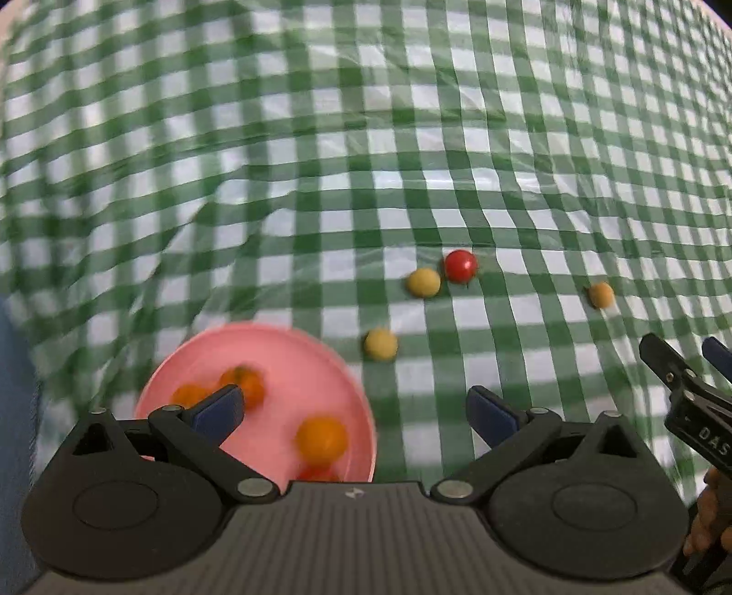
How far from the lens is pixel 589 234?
0.348m

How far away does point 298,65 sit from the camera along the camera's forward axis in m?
0.327

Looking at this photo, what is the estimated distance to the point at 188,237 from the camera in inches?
12.92

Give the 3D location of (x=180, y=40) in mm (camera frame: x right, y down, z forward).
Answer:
(-213, -320, 274)

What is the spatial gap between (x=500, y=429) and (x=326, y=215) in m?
0.297

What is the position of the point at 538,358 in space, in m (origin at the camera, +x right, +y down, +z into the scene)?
(0.171, 0.050, 0.283)

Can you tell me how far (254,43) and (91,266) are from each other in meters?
0.325

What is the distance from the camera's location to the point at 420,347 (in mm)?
292

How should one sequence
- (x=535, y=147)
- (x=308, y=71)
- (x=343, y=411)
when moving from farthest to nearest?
1. (x=535, y=147)
2. (x=308, y=71)
3. (x=343, y=411)

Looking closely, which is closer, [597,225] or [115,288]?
[115,288]

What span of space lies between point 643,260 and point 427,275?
12.52 inches

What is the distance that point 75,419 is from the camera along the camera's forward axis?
0.221 meters

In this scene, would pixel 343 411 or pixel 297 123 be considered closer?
pixel 343 411

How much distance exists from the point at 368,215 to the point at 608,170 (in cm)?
35.6

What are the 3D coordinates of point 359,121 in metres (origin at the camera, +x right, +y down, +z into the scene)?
(0.003, -0.223, 0.371)

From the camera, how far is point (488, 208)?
36.3 centimetres

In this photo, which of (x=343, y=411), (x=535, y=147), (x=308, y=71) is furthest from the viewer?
(x=535, y=147)

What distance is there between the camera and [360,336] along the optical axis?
29.8cm

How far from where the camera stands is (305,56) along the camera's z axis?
322 millimetres

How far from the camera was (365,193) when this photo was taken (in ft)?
1.202

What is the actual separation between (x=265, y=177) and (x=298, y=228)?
0.299 ft

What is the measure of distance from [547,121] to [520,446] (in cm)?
45.5

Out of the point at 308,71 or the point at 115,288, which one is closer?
the point at 115,288
